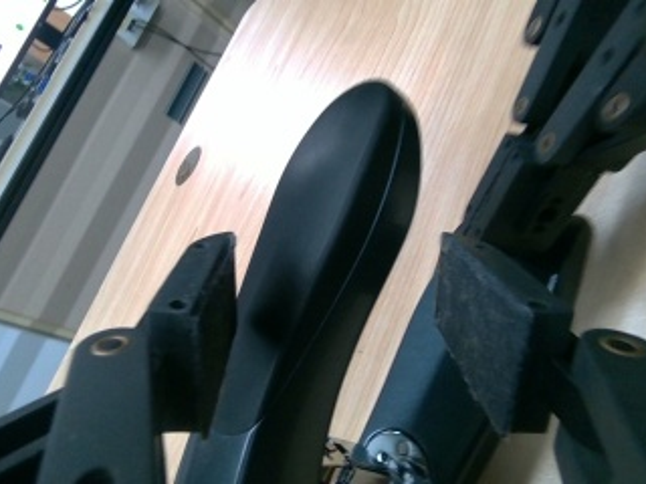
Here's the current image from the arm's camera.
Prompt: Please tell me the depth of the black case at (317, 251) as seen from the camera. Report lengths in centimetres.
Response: 10.2 cm.

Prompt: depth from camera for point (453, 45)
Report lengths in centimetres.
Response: 25.4 cm.

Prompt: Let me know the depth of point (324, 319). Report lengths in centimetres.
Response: 10.3 cm.

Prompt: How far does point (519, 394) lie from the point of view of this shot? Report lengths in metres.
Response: 0.072 m.

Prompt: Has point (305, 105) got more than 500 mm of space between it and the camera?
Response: No.

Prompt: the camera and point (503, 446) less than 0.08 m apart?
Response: No.

